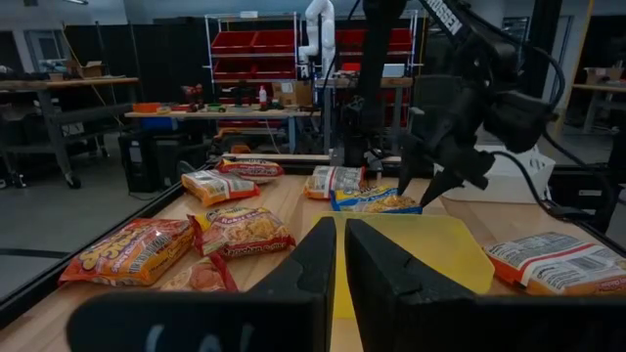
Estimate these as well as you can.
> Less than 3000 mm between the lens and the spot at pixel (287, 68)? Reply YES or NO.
NO.
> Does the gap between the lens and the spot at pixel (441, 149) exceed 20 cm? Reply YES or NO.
YES.
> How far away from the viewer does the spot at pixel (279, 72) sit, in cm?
Approx. 376.3 cm.
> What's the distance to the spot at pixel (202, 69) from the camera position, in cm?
Approx. 405.8 cm.
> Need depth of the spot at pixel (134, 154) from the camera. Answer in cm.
Approx. 291.4 cm.
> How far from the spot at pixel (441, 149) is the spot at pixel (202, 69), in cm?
Approx. 416.0 cm.
